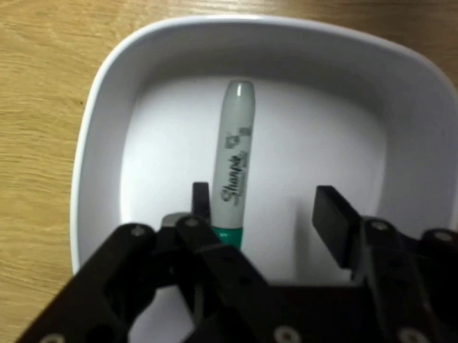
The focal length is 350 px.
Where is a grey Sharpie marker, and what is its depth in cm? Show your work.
Position in the image: (234, 153)
Endpoints: (215, 162), (248, 165)
Size in the image = sqrt((248 - 215)^2 + (165 - 162)^2) = 33 px
True size: about 1.9 cm
Depth = focal length * true size / size in the image = 350 * 1.9 / 33 = 20.2 cm
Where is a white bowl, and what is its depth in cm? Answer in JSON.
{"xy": [100, 142], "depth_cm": 19.4}
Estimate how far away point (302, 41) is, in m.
0.164
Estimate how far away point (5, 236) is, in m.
0.243
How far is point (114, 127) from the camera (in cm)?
20.1
